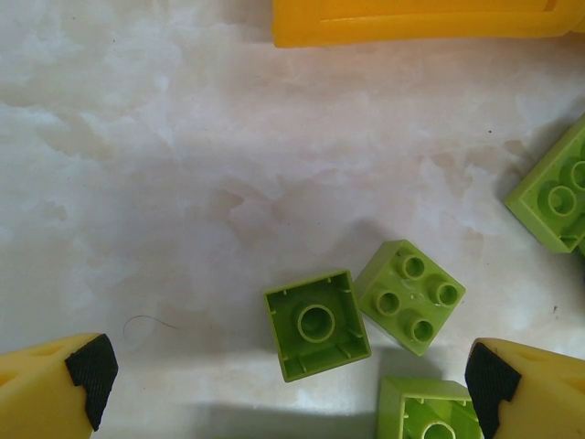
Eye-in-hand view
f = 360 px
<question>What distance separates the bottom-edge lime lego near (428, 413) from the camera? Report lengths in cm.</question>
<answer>13.2 centimeters</answer>
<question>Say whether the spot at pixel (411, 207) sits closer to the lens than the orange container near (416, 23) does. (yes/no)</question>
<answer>no</answer>
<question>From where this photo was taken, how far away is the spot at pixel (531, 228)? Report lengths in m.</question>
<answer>0.155 meters</answer>
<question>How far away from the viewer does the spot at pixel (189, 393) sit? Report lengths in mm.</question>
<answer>139 millimeters</answer>
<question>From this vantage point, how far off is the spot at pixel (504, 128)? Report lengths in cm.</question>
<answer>16.5 centimeters</answer>
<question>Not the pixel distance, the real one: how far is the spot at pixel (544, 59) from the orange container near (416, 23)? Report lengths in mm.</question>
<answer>88 millimeters</answer>
